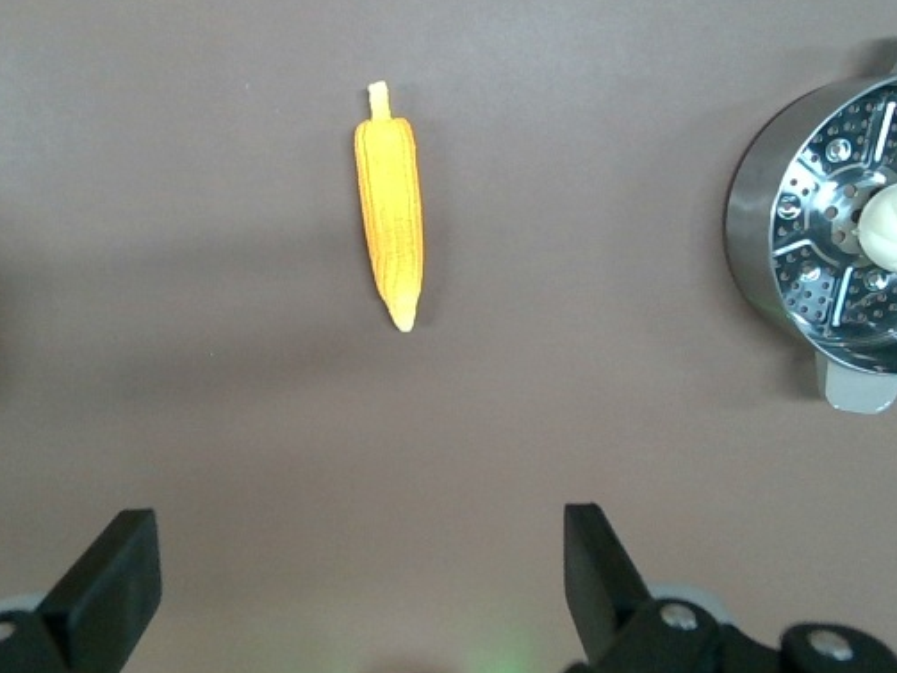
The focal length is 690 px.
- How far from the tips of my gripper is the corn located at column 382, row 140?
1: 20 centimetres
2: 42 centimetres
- 2
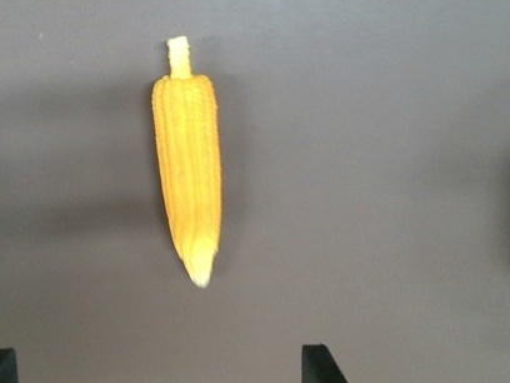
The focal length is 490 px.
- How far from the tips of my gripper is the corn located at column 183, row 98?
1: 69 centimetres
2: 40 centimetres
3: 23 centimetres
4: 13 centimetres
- 3
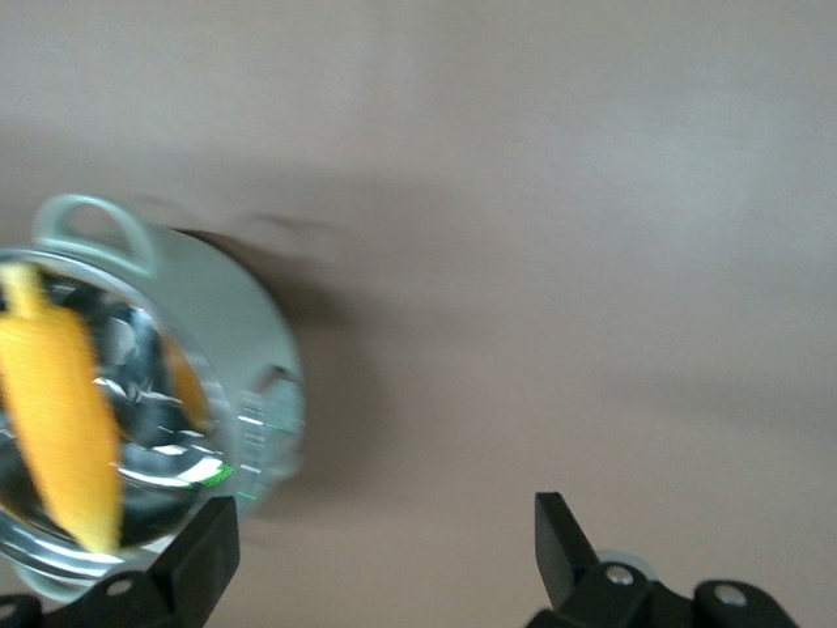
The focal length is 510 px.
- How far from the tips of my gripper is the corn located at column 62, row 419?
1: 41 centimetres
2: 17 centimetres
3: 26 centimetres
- 3
